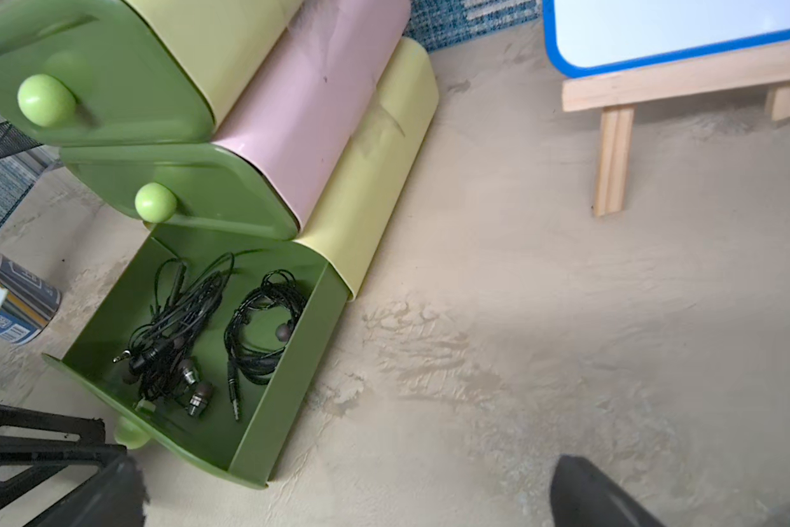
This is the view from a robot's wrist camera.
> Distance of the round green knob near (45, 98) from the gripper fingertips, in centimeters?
Approximately 22.5cm
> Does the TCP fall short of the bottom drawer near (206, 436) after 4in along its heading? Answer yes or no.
Yes
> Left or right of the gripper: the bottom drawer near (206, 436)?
Left
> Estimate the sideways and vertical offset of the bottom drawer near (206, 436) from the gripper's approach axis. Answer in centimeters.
10.2cm left; 15.9cm down
